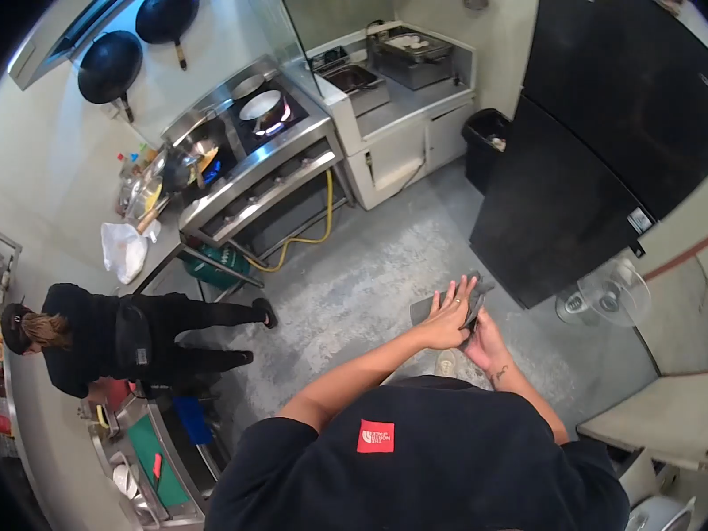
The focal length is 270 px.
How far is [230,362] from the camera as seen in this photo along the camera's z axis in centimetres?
161.7

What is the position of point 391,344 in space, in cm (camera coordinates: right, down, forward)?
(5.6, 12.0, 39.6)

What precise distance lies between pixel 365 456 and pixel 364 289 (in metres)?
1.371

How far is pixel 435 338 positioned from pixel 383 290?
1123 millimetres

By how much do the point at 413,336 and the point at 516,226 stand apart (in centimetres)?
120.9

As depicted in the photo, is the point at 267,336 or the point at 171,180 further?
the point at 267,336

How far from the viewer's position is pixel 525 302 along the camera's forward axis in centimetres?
126.1

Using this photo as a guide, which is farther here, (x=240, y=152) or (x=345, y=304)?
(x=345, y=304)

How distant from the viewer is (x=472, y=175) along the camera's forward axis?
1.458 meters

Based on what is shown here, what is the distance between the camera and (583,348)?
1105mm

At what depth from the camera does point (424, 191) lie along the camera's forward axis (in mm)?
1696

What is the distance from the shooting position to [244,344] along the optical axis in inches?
63.37

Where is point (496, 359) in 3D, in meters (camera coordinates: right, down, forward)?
(0.238, 0.158, 0.394)

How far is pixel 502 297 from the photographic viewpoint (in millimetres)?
1311

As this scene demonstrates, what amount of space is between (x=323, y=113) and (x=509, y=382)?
105.3cm

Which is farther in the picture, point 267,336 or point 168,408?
point 267,336

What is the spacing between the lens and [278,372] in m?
1.488

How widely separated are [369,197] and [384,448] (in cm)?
148.2

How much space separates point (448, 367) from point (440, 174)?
50.34 inches

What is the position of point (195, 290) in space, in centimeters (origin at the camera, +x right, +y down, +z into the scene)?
(-109.6, 16.7, 163.8)

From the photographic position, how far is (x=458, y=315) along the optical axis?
0.428m
